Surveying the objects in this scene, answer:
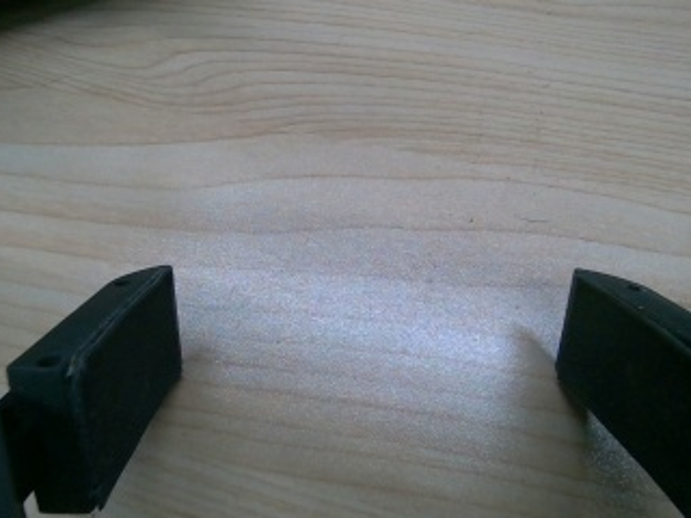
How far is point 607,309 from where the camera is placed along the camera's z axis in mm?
78

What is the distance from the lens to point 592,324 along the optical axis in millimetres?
82

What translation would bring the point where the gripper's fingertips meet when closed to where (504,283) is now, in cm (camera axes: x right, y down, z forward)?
(3.3, -0.3, 0.1)

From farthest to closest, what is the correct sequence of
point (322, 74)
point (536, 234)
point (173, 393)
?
point (322, 74), point (536, 234), point (173, 393)

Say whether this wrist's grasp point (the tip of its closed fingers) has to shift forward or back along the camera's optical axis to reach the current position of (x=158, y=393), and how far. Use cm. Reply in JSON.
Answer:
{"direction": "back", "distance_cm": 3.3}

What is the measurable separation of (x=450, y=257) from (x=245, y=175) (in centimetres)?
5.8

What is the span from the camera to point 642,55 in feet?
0.501

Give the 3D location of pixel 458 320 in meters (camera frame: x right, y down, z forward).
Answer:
(0.026, 0.014, 0.109)

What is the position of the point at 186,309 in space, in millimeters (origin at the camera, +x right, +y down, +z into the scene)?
(-37, 12, 107)

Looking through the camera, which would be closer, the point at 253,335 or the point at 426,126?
the point at 253,335

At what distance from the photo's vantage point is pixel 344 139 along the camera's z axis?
132 millimetres

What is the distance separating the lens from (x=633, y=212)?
0.409 ft

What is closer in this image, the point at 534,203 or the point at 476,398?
the point at 476,398

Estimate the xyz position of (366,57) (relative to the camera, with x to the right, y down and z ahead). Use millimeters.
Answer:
(6, -64, 148)

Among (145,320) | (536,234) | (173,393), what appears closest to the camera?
(145,320)

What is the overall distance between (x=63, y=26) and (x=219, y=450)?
0.477 feet

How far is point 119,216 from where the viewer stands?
0.385ft

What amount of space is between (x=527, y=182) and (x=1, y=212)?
0.138 meters

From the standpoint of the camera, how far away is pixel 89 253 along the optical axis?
0.112m

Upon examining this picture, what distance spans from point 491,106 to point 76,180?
0.119 m

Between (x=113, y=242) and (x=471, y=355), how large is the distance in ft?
0.294

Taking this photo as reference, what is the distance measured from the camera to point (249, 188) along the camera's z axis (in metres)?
0.123

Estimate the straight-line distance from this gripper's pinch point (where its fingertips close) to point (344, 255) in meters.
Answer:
0.011

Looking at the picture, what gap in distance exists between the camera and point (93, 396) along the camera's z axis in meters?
0.061

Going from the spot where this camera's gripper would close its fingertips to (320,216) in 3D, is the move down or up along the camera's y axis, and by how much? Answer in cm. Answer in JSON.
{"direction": "up", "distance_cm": 1.9}

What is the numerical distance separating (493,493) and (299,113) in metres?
0.107

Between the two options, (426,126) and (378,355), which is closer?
(378,355)
